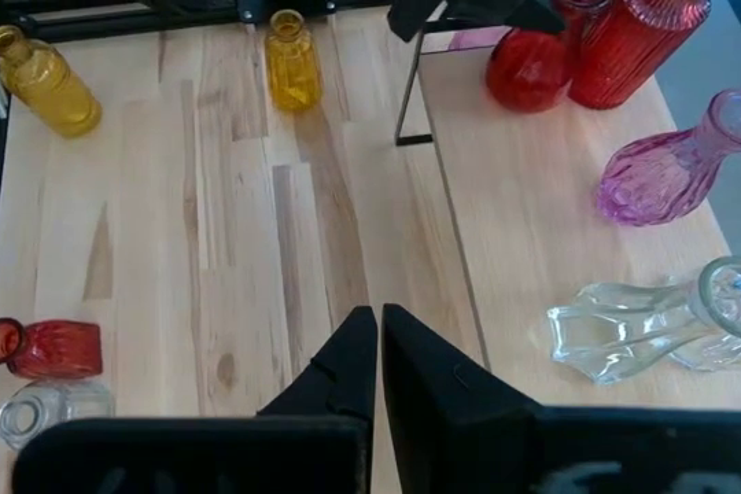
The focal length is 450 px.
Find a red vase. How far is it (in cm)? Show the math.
Location: (48, 349)
Edges: (39, 378), (40, 323)
Apparent size = sqrt((40 - 39)^2 + (378 - 323)^2) = 55 px
Real size: about 4.8 cm
Depth = focal length * real size / apparent size = 450 * 4.8 / 55 = 39.3 cm
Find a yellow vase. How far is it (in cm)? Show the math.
Location: (40, 80)
Edges: (22, 99), (62, 59)
Apparent size = sqrt((62 - 22)^2 + (99 - 59)^2) = 57 px
Real size: about 5.8 cm
Depth = focal length * real size / apparent size = 450 * 5.8 / 57 = 45.8 cm
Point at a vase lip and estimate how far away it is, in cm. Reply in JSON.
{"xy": [726, 95], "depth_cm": 24.2}
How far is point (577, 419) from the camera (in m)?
0.036
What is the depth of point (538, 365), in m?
0.303
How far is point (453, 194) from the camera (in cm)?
34.5
